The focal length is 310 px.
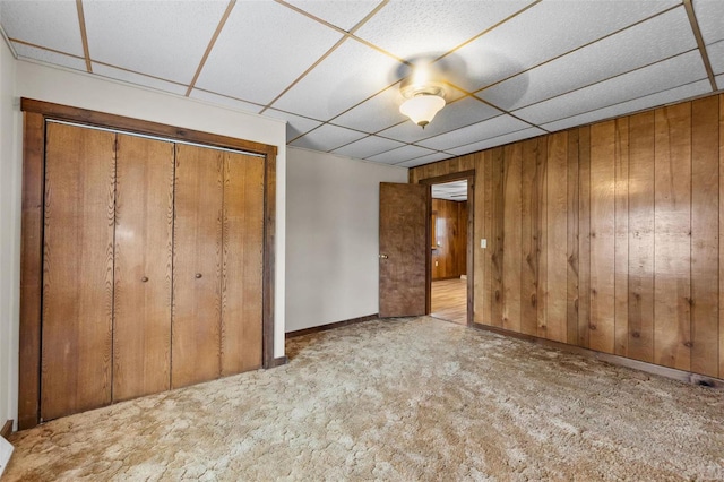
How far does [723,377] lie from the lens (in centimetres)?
260

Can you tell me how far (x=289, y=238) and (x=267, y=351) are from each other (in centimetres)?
153

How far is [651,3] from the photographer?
5.28 ft

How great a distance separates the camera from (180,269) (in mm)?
2637

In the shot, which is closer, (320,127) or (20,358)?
(20,358)

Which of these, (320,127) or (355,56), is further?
(320,127)

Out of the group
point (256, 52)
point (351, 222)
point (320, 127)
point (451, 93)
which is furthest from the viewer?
point (351, 222)

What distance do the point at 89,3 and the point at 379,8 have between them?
4.93 feet

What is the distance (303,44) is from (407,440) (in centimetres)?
257

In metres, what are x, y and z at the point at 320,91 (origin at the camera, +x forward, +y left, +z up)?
(2.51, 0.34, 1.22)

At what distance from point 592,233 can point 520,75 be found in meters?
2.03

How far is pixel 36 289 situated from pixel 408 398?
2779 millimetres

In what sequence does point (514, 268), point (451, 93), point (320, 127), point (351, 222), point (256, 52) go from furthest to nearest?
point (351, 222) → point (514, 268) → point (320, 127) → point (451, 93) → point (256, 52)

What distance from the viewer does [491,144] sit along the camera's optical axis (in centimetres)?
400

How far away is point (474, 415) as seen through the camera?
223cm

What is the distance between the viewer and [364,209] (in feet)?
15.9

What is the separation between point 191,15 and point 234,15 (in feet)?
0.77

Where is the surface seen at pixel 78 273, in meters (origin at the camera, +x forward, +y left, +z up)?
(2.25, 2.07, -0.24)

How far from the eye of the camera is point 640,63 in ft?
7.04

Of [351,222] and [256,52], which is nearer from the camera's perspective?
[256,52]

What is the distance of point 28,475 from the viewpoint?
1672 millimetres

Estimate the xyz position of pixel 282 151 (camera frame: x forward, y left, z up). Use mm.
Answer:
(3146, 814, 917)

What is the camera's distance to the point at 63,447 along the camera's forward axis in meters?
1.90
